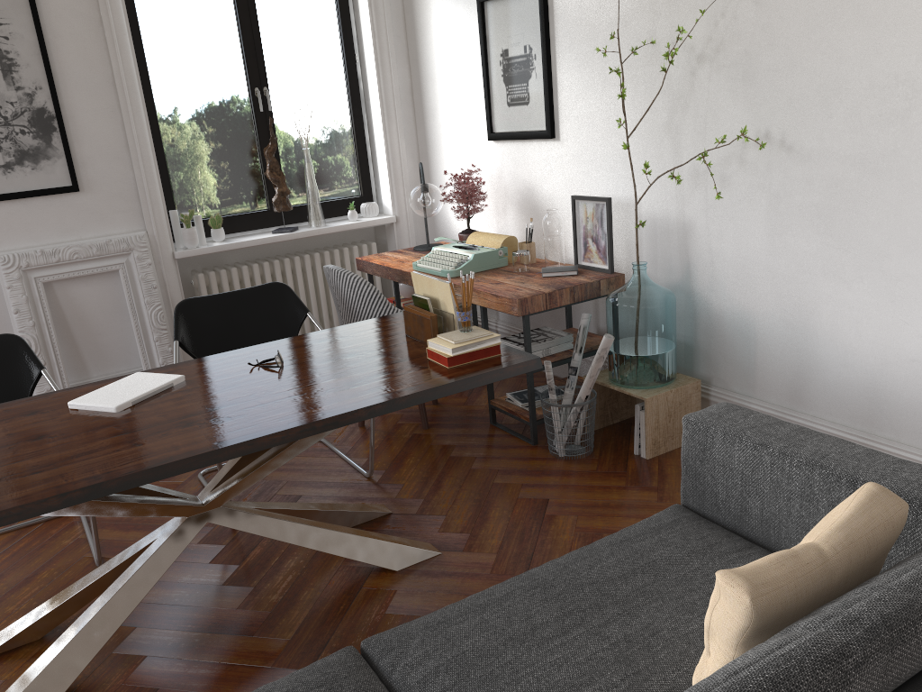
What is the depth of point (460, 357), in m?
2.806
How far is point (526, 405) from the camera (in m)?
4.087
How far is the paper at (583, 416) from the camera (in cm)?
378.4
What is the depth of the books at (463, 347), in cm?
282.3
